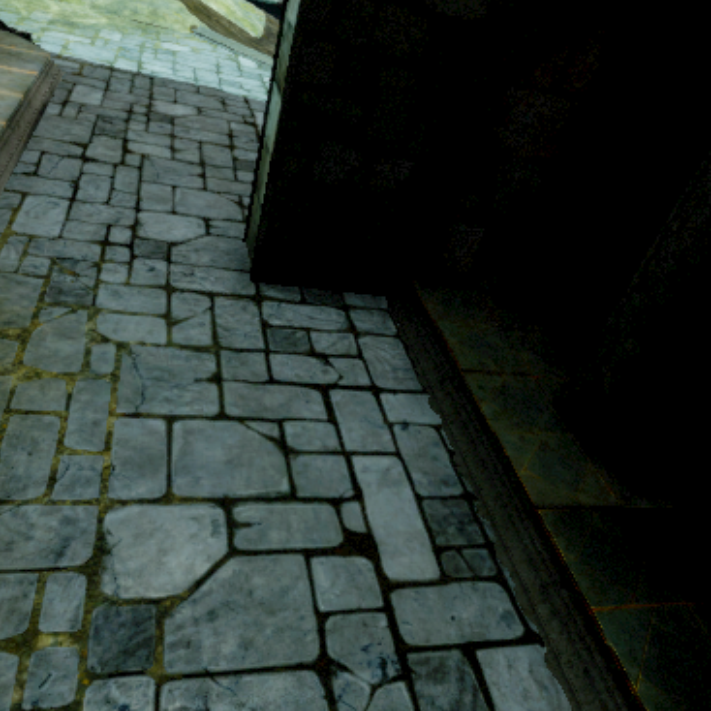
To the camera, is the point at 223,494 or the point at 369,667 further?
the point at 223,494

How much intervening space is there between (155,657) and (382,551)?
1606mm

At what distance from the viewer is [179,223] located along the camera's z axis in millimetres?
7295

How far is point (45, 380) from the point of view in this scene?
15.6 ft

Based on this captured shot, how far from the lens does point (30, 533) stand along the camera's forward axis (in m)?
3.71

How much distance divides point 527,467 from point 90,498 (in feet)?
10.5

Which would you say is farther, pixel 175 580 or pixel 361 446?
pixel 361 446

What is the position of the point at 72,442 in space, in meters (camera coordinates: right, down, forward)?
(-1.99, 0.62, 4.33)

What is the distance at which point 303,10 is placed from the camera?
516 cm

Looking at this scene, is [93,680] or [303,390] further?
[303,390]

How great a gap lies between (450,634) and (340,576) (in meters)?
0.78

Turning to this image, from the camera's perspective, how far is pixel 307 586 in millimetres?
3912

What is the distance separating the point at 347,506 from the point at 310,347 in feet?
6.29

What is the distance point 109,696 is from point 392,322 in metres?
4.48

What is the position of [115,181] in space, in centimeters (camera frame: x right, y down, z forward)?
(-302, -218, 776)

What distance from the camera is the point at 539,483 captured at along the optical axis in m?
4.77

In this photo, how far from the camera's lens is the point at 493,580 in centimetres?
432

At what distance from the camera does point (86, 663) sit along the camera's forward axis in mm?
3222

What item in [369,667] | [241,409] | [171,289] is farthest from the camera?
[171,289]

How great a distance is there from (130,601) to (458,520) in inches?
93.3

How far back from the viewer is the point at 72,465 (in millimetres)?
4177

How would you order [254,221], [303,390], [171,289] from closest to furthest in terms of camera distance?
[303,390]
[171,289]
[254,221]

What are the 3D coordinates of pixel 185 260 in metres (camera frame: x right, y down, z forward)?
(-1.84, -1.02, 6.67)
